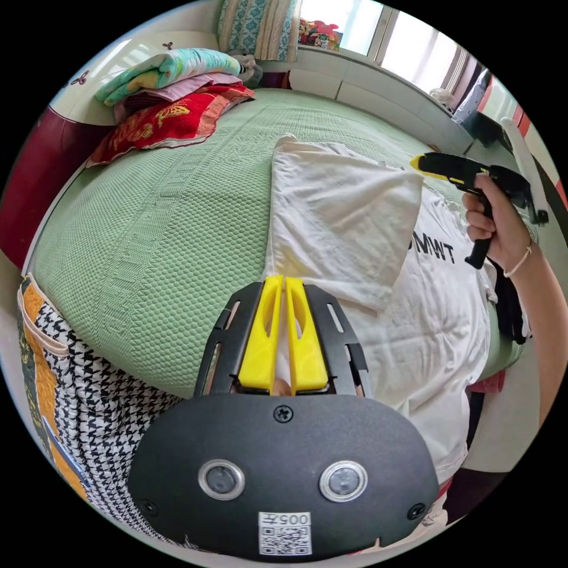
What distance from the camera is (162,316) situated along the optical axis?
0.162 m

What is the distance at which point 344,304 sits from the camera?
19.4 cm

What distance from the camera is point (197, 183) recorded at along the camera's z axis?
8.77 inches

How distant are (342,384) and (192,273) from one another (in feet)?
0.634

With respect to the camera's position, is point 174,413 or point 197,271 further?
point 197,271

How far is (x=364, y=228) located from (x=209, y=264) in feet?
0.698

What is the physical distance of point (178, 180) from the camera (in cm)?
22.3

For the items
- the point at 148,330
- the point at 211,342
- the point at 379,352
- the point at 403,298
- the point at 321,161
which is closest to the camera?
the point at 211,342

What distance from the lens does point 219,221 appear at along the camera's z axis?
0.207 meters

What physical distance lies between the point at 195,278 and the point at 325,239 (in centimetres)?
16.9

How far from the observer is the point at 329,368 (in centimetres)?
6.8

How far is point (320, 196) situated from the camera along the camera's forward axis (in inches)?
8.64

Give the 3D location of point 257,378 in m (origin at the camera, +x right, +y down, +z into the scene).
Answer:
(-0.012, 0.038, 0.064)

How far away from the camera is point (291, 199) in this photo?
0.214 meters

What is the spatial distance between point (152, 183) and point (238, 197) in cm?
19.6

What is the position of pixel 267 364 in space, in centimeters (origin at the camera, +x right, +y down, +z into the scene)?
(-0.9, 3.3, 6.9)

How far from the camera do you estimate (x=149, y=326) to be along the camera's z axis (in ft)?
0.510

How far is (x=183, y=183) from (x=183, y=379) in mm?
299

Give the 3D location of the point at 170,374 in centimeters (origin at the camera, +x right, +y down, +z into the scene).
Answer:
(-13.9, 10.2, 15.5)

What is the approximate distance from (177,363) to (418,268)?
37.3 cm

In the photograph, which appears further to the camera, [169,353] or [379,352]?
[379,352]

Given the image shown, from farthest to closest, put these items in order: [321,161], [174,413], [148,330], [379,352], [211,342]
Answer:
[321,161] > [379,352] > [148,330] > [211,342] > [174,413]

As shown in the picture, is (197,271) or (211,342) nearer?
(211,342)
